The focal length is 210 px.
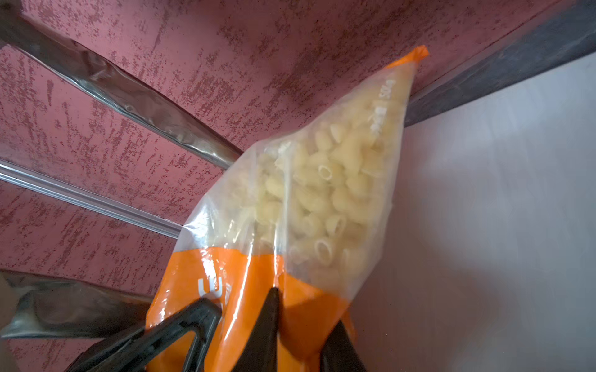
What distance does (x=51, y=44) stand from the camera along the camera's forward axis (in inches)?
6.34

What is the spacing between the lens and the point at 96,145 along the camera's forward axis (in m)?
0.432

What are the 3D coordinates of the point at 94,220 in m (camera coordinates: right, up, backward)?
(-0.575, -0.109, -0.601)

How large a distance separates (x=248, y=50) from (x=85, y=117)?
0.336 meters

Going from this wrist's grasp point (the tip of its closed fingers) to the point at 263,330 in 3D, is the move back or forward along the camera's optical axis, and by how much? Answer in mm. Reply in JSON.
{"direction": "back", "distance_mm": 29}

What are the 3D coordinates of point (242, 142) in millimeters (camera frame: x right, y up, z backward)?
(-97, 68, -397)

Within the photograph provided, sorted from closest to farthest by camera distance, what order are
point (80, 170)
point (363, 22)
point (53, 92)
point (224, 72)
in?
point (363, 22), point (224, 72), point (53, 92), point (80, 170)

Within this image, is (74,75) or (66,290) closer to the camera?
(66,290)

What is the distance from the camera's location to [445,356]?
0.143 meters

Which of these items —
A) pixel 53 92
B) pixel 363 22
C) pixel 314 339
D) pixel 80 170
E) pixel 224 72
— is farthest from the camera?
pixel 80 170

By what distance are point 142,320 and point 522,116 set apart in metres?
0.343

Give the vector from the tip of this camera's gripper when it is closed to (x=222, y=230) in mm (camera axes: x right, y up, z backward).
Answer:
(-45, 21, -40)

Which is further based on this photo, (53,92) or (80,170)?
(80,170)

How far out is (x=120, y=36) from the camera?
0.868ft

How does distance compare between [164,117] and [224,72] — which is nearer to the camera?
[164,117]

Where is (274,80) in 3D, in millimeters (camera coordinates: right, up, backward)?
(-29, 133, -299)

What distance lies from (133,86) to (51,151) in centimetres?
47.3

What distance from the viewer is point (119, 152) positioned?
1.465 ft

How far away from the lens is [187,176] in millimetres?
498

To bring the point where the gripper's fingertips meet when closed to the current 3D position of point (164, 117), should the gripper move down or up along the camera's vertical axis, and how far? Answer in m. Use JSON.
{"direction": "up", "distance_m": 0.109}

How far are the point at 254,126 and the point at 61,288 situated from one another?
28.8 centimetres

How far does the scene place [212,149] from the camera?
234 mm

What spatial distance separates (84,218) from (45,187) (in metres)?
0.110

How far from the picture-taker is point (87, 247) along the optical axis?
0.572 metres

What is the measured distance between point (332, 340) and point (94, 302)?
18.3 centimetres

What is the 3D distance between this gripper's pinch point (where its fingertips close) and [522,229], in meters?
0.156

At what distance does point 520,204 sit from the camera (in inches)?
5.54
